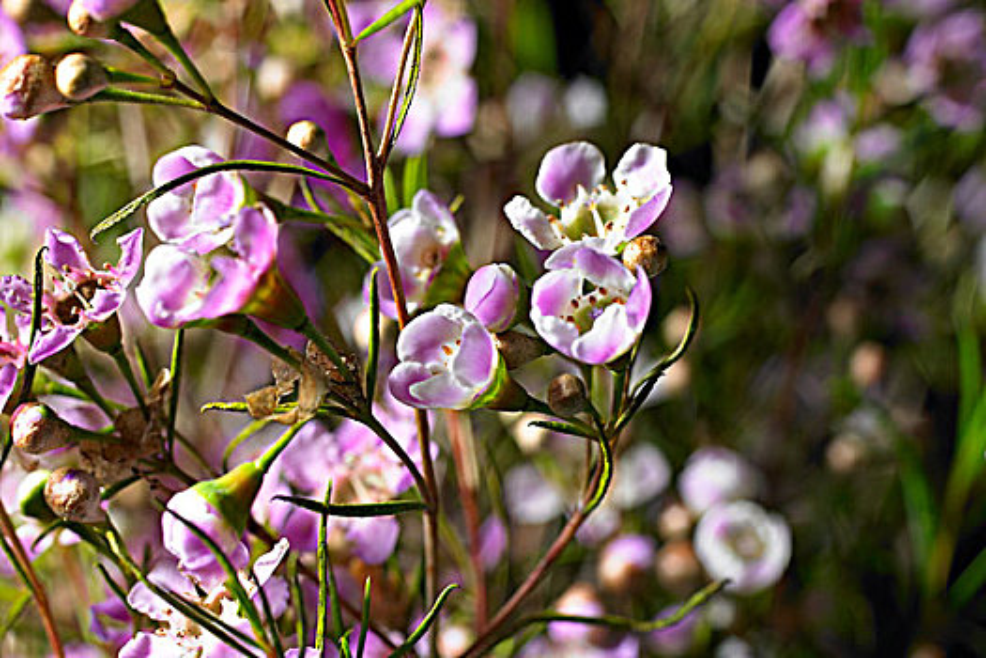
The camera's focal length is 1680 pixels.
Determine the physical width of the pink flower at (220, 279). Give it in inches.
0.5 in
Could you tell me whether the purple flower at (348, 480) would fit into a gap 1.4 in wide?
yes
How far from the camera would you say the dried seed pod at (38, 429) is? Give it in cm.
15.9 cm
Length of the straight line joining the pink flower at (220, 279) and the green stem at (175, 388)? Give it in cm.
2.1 cm
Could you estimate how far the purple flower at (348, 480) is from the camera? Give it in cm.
19.6 cm
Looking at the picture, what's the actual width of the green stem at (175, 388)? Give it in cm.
0.1 cm
